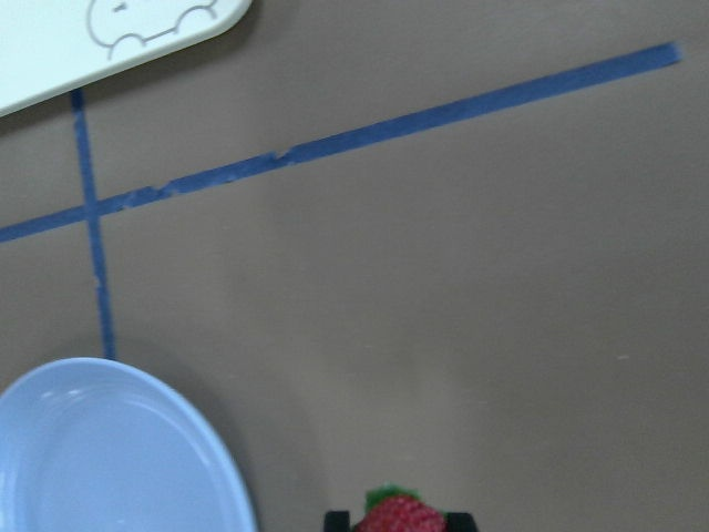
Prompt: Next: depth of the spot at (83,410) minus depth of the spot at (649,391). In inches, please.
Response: 4 inches

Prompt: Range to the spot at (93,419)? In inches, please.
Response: 12 inches

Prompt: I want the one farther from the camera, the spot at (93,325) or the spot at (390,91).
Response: The spot at (93,325)

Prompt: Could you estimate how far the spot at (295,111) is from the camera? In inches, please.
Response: 11 inches

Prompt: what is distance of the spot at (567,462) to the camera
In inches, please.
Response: 9 inches

